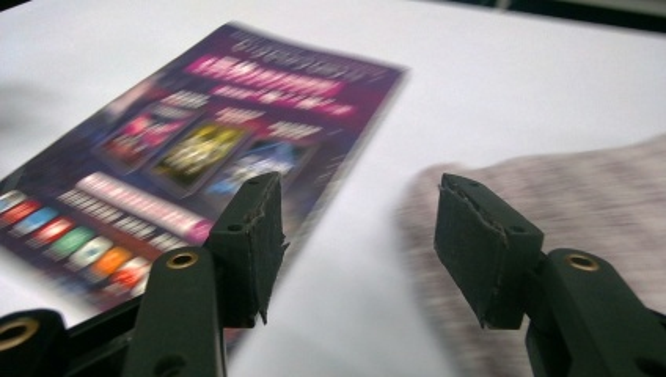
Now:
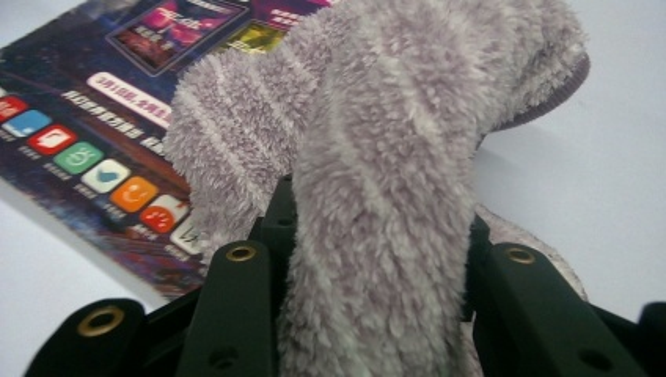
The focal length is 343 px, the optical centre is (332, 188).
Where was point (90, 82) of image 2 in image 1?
[82, 183]
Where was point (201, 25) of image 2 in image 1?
[167, 129]
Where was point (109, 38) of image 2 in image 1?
[98, 147]
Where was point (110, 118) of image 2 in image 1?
[98, 207]
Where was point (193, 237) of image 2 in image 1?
hidden
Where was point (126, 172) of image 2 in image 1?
[104, 248]
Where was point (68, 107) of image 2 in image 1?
[68, 203]
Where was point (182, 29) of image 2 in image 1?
[153, 133]
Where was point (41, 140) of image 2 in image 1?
[44, 231]
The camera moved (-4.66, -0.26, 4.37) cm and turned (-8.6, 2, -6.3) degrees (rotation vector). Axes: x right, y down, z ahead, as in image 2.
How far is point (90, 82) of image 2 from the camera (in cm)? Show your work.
Same point in image 1: (82, 183)
Lens distortion: small
With the camera's turn undone = (82, 183) rotated by (8.6, -2, 6.3) degrees = (63, 101)
Parallax in x = 63 − 90 = -27 px
Pixels from centre = 63 − 332 = -269 px
Depth = (focal length × move right − pixels from centre × move ahead) ÷ parallax = (343 × (-4.66) − (-269) × 4.37) ÷ (-27) = (-1598.38 − (-1175.53)) ÷ (-27) = -422.85 ÷ (-27) = 15.7 cm
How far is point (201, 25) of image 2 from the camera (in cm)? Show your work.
Same point in image 1: (167, 129)
Lens distortion: small
With the camera's turn undone = (167, 129) rotated by (8.6, -2, 6.3) degrees = (155, 53)
Parallax in x = 155 − 201 = -46 px
Pixels from centre = 155 − 332 = -177 px
Depth = (focal length × move right − pixels from centre × move ahead) ÷ parallax = (343 × (-4.66) − (-177) × 4.37) ÷ (-46) = (-1598.38 − (-773.49)) ÷ (-46) = -824.89 ÷ (-46) = 17.9 cm
